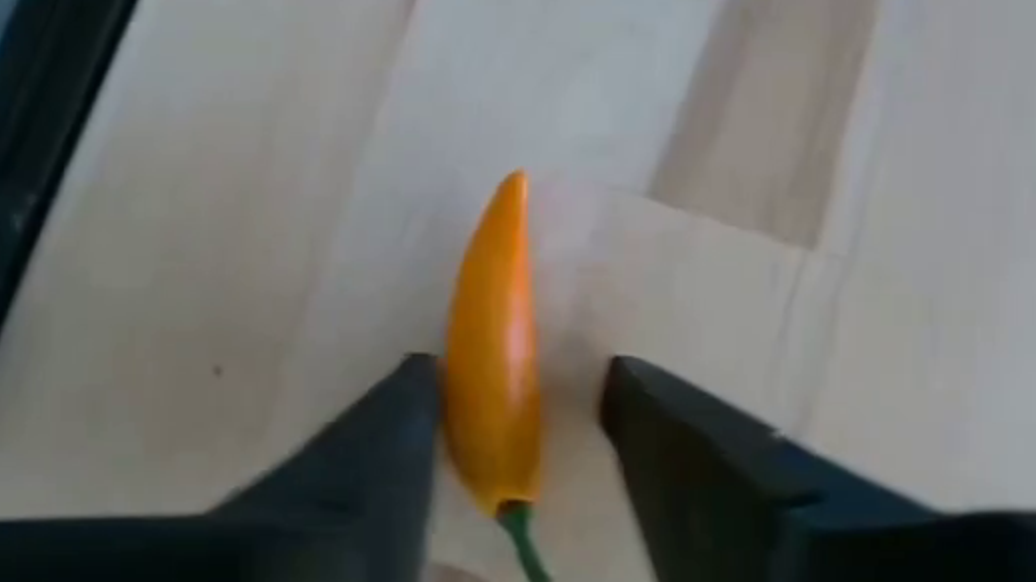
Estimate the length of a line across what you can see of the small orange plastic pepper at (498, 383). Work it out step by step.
Real size: about 1.3 cm
Edge pixels: (443, 386), (539, 381)
Size in pixels = sqrt((539 - 443)^2 + (386 - 381)^2) = 96 px
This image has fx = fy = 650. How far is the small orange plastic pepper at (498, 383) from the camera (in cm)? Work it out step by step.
Depth = focal length * real size / size in pixels = 650 * 1.3 / 96 = 8.8 cm
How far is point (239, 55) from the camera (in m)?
0.110
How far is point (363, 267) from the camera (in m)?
0.105
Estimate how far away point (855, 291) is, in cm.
10.3
